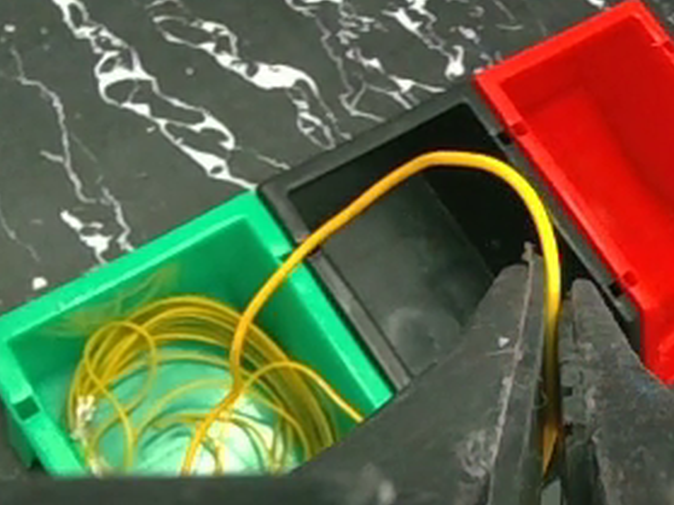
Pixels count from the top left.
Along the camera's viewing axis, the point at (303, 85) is 57.2 centimeters out.
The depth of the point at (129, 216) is 52.6 centimeters.
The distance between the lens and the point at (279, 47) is 57.7 centimeters.
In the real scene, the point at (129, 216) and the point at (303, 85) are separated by 11.6 centimeters, point to point.
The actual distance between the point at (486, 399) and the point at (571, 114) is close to 52.8 centimeters.
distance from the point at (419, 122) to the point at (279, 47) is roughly 12.4 centimeters
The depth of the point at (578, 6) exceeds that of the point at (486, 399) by 54.0 centimeters.
